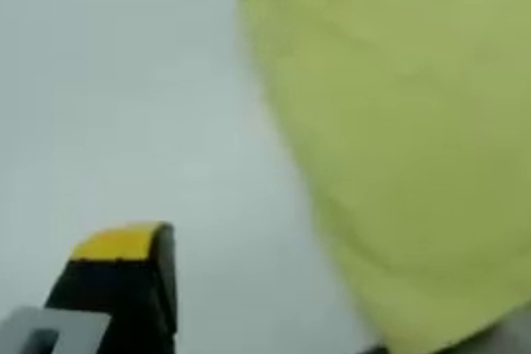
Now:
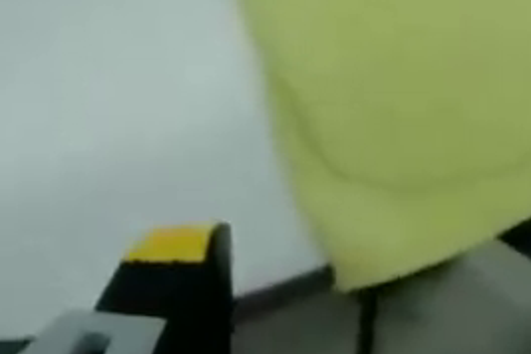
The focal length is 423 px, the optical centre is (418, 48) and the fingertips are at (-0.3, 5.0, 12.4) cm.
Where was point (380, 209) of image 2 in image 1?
[424, 290]
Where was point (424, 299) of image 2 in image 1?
out of view
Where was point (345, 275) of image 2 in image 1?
[397, 350]
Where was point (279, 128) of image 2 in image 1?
[323, 232]
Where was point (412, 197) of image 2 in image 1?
[452, 277]
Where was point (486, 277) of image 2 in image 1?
[528, 343]
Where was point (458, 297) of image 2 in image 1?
out of view
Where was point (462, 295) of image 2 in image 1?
out of view
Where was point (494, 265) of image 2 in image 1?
out of view
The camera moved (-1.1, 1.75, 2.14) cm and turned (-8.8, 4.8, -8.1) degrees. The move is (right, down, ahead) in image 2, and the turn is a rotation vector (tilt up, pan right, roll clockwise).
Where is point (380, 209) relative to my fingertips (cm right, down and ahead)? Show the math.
Same point in image 1: (424, 290)
Lens distortion: too large to triangulate
Depth by eye ≈ 17.0 cm
Right of the camera ≈ -1.6 cm
Down from the camera ≈ 6.8 cm
From the fingertips = (right, down, depth) - fingertips = (-1.6, 6.8, 17.0) - (-0.3, 5.0, 12.4) = (-1.3, 1.8, 4.6) cm
Would the fingertips close on that exact spot? no
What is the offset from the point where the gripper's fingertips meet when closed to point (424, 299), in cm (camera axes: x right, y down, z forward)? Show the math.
Same point in image 1: out of view, so can't triangulate
Depth by eye ≈ 15.5 cm
Right of the camera ≈ 0.2 cm
Down from the camera ≈ 10.5 cm
From the fingertips = (right, down, depth) - fingertips = (0.2, 10.5, 15.5) - (-0.3, 5.0, 12.4) = (0.5, 5.5, 3.1) cm
Would the fingertips close on that exact spot? no
